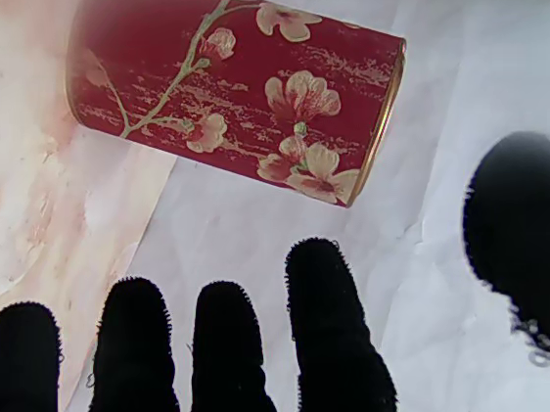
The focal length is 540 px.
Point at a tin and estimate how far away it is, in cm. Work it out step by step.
Pixel: (234, 88)
Edges: (73, 31), (385, 127)
Span in the image = sqrt((385 - 73)^2 + (127 - 31)^2) = 326 px
Actual span ≈ 18.4 cm
Depth = focal length * actual span / span in the image = 540 * 18.4 / 326 = 30.5 cm
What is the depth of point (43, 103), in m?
0.30
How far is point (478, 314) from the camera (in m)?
0.46
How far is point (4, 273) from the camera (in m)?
0.31
